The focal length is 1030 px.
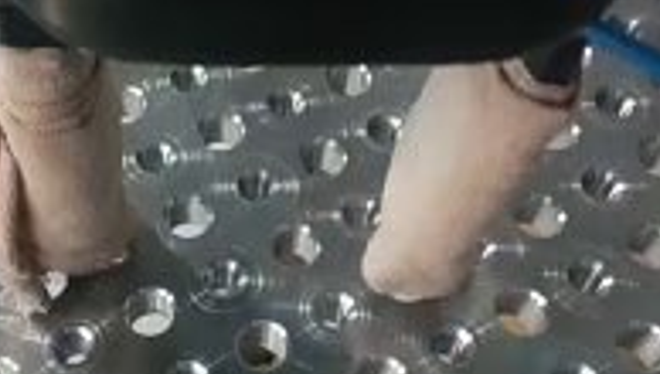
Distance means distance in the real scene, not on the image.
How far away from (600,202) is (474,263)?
0.096 ft

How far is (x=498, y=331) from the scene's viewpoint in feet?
0.594

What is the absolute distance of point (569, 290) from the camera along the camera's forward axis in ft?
0.613

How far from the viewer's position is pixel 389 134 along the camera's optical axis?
7.92 inches

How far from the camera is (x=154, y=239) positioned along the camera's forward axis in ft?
0.602

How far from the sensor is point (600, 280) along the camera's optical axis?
18.9 centimetres

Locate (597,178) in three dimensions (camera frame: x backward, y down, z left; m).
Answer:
(-0.201, -0.002, -0.049)

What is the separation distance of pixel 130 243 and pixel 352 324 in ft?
0.134

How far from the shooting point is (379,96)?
0.675 feet

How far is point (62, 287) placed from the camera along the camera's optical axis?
0.176 m

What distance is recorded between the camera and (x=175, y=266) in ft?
0.594

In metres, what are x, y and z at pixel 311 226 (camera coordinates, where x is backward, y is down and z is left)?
(-0.189, 0.007, 0.003)

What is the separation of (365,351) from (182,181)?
0.152ft

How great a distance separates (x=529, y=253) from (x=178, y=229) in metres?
0.063

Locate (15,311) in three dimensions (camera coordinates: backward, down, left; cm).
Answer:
(-17.3, 2.1, 5.4)

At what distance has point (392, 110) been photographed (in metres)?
0.204

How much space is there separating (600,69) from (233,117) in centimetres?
7.4

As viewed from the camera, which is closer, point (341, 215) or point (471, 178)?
point (471, 178)

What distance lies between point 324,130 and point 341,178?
1.1 cm

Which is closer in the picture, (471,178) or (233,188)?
(471,178)
